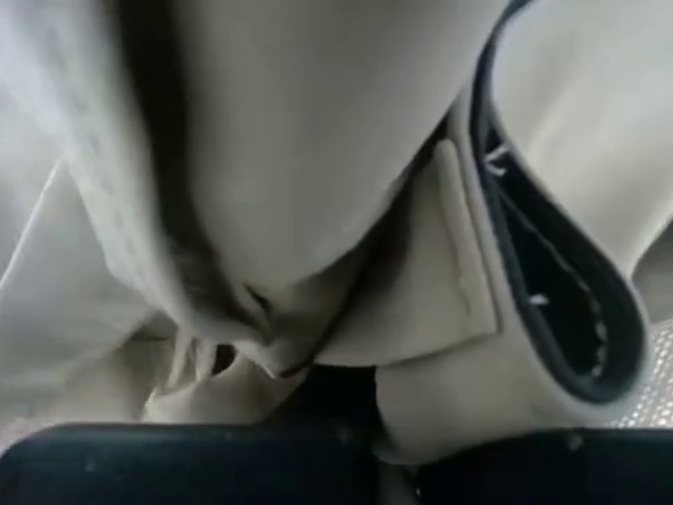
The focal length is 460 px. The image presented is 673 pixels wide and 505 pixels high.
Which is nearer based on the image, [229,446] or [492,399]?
[229,446]

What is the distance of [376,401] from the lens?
6.6 centimetres

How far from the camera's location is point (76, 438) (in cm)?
3.6

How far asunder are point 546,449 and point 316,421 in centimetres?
2.9

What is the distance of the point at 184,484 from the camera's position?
3.6 centimetres

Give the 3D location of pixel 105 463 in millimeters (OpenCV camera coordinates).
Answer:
(-18, 17, 36)

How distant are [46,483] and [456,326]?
0.156 feet

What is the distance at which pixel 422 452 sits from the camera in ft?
0.216

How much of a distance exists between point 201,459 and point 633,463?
3.4cm

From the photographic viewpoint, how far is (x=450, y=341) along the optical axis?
0.203 feet

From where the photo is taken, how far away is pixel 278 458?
35mm

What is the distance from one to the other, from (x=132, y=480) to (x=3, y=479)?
0.011m

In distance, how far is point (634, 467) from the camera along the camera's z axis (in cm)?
3.4

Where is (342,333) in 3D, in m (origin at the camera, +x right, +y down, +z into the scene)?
(0.001, 0.014, 0.078)

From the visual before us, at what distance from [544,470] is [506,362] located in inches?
0.68

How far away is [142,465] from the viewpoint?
1.42 inches

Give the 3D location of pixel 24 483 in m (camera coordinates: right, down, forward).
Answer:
(-0.025, 0.019, 0.037)

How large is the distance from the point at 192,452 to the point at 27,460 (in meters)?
0.014

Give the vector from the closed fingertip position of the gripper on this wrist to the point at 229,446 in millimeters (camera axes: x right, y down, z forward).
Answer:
(-22, -5, -74)

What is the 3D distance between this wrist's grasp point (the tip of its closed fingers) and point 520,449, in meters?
0.064

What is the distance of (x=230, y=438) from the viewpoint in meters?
0.036
